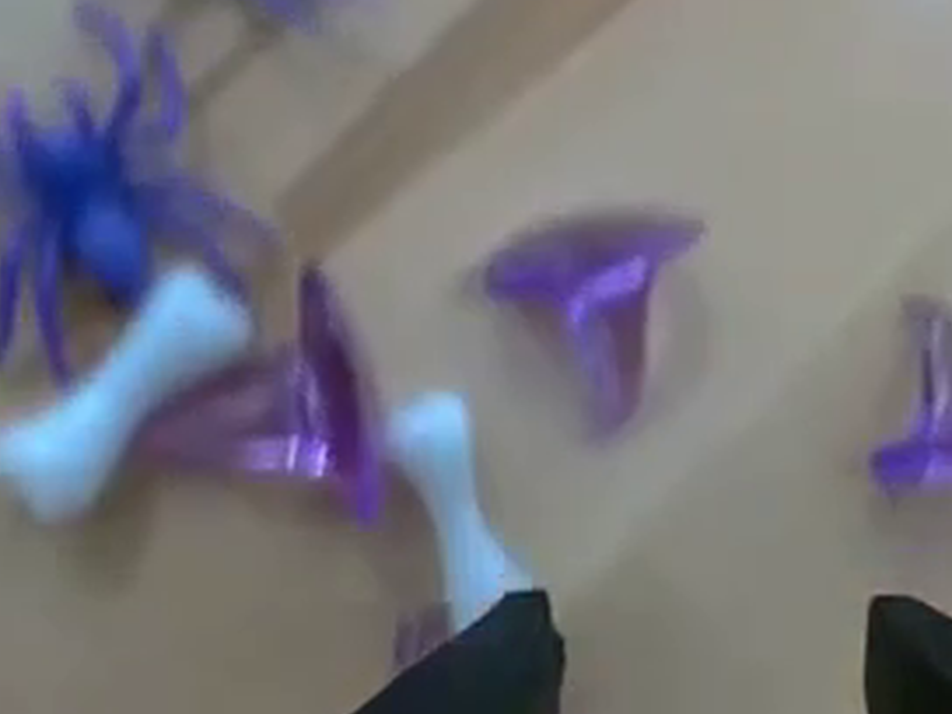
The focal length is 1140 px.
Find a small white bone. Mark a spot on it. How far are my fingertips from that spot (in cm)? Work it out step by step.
Where the fingertips would meet: pixel (728, 655), depth ≈ 11.0 cm
Small white bone: pixel (50, 453), depth ≈ 10.0 cm
Ahead = object depth - fingertip depth = 10.0 - 11.0 = -1.0 cm
Right of the fingertips ≈ -6.1 cm
Down from the fingertips ≈ -1.9 cm
Total distance = √(ahead² + right² + down²) = √((-1.0)² + (-6.1)² + (-1.9)²) = 6.5 cm
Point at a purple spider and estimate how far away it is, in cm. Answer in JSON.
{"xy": [82, 173], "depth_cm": 10.0}
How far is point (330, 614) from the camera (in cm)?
11.3
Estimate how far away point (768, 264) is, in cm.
13.1
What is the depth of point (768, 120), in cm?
12.9
